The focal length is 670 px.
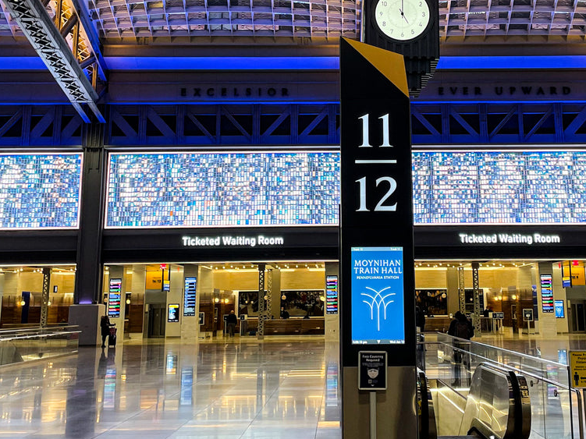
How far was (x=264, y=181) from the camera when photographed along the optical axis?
111ft

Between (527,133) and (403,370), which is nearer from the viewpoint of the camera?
(403,370)

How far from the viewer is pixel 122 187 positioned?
3410 centimetres

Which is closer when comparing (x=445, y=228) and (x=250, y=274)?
(x=445, y=228)

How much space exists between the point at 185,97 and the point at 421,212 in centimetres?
1302

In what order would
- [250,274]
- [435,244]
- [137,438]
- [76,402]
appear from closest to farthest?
[137,438] → [76,402] → [435,244] → [250,274]

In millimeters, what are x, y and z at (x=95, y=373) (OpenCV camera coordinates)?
(-5270, 4135, 18800)

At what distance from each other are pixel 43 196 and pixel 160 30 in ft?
32.4

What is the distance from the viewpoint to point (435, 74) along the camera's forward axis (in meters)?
32.5

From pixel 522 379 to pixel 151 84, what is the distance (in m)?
29.4

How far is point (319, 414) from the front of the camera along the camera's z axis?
1067cm

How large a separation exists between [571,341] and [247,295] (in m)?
18.2

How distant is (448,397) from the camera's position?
1366 centimetres

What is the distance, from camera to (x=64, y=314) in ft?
135

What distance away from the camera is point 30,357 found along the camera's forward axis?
23.9m

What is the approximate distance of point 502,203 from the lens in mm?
32743

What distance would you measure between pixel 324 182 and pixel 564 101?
1273 centimetres

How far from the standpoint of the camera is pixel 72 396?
1357 cm

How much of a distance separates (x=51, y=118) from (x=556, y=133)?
82.6 ft

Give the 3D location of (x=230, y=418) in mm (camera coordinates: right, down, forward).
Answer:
(-928, 3024, 10430)

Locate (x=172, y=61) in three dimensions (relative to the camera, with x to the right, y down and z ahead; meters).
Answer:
(-5.79, -7.69, 33.25)

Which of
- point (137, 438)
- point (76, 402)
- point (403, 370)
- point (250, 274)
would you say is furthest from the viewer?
point (250, 274)
